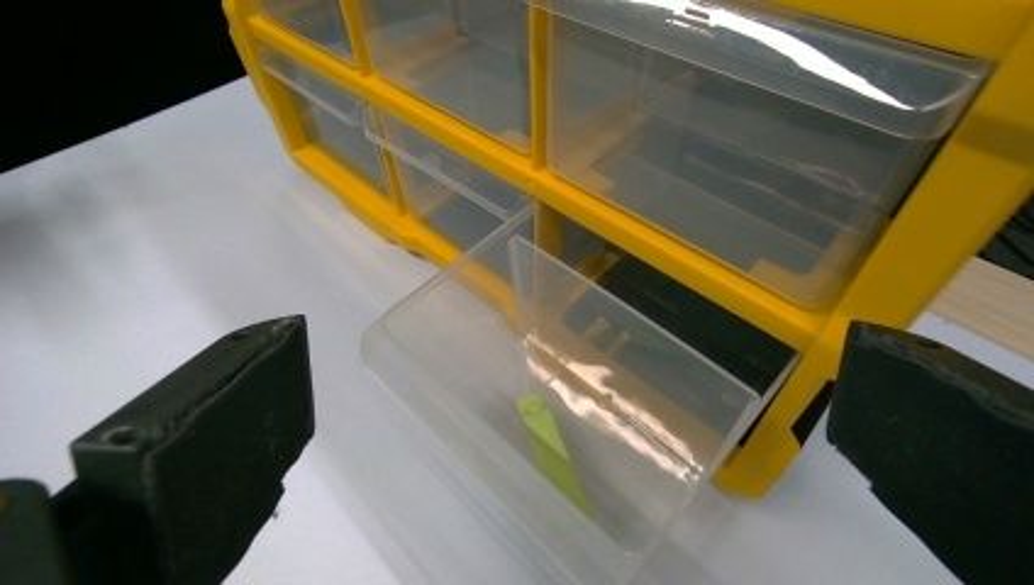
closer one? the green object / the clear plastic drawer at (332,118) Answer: The green object
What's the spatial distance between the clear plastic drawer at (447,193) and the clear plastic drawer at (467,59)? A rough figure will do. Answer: 9 cm
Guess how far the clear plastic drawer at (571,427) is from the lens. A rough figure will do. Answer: 26 cm
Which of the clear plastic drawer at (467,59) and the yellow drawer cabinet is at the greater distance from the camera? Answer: The clear plastic drawer
